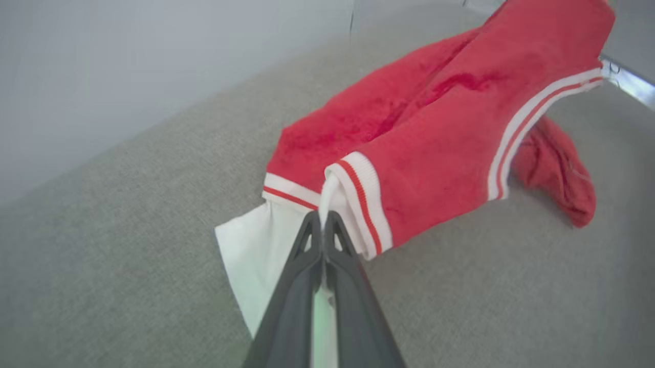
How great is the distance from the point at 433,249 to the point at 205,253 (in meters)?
0.18

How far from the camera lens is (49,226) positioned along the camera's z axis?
0.20m

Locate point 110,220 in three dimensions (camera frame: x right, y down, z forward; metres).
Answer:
(-0.178, 0.035, 0.203)

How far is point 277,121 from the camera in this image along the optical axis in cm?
28.0

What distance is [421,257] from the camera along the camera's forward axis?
19.9 cm

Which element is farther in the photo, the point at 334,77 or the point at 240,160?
the point at 334,77

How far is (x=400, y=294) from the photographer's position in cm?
18.1

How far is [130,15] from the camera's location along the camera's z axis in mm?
249

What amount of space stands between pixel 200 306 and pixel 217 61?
0.31 metres

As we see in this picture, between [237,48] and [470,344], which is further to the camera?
[237,48]

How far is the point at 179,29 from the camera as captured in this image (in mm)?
288

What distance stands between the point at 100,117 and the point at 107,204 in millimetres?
145

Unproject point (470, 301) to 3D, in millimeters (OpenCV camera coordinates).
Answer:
(107, 91, 183)

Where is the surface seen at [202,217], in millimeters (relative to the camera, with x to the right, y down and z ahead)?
(-103, 33, 208)

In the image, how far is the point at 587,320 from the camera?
188 millimetres

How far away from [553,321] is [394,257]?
131 millimetres

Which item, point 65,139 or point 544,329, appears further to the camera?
point 65,139

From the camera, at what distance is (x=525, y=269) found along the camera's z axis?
203 mm

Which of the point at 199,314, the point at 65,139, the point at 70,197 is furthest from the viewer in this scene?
the point at 65,139

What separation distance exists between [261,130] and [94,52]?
18.7 centimetres

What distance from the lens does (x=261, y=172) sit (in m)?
0.24

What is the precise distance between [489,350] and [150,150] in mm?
333

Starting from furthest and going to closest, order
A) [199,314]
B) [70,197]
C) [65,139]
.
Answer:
[65,139] > [70,197] > [199,314]
